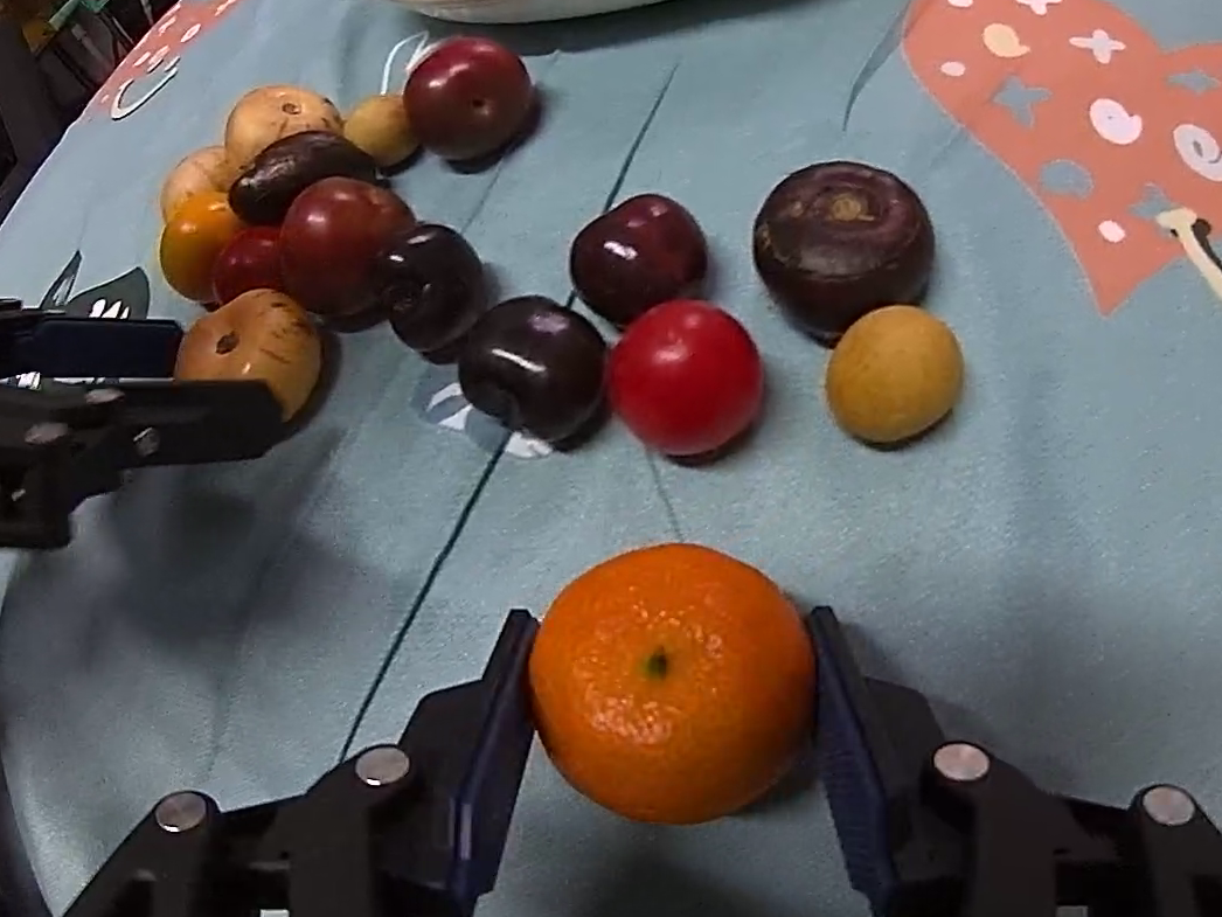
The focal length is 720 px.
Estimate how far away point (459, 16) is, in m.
0.219
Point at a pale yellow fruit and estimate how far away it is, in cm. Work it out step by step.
Position in the image: (895, 366)
Edges: (837, 419), (950, 330)
Size in pixels = √((950 - 837)² + (419 - 330)²) = 144 px
Physical size ≈ 2.8 cm
Depth = focal length × physical size / size in pixels = 720 × 2.8 / 144 = 14.0 cm
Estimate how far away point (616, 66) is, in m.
0.209
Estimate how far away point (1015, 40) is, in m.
0.180
